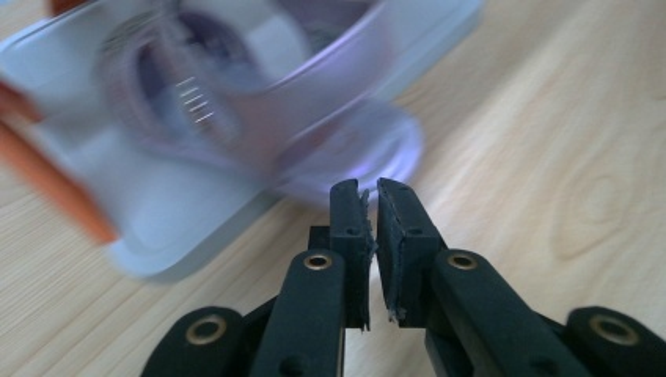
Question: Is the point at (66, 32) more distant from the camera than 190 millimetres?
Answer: Yes

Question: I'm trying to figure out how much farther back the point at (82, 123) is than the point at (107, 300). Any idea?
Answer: About 49 millimetres

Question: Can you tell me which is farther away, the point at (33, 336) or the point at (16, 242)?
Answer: The point at (16, 242)

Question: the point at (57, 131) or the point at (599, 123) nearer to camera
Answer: The point at (599, 123)

